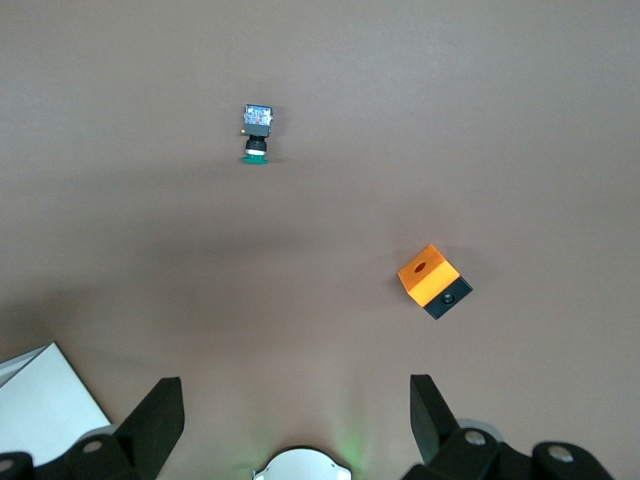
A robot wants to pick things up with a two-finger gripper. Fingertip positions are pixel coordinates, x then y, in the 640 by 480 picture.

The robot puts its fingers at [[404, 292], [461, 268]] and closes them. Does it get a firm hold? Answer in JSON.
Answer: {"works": true}

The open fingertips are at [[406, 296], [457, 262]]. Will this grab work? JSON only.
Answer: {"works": true}

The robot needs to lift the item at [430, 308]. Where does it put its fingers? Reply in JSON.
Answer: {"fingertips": [[413, 302], [455, 261]]}

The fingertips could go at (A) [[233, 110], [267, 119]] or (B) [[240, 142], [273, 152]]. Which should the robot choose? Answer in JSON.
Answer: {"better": "B", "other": "finger_hits_object"}

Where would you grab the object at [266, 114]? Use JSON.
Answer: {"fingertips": [[240, 132], [276, 133]]}

